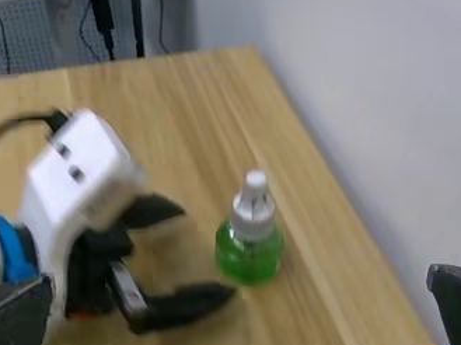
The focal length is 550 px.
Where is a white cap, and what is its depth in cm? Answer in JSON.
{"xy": [251, 206], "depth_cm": 33.8}
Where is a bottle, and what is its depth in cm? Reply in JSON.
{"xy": [248, 237], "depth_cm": 35.0}
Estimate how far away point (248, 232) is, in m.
0.346
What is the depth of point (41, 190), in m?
0.296
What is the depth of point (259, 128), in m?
0.505
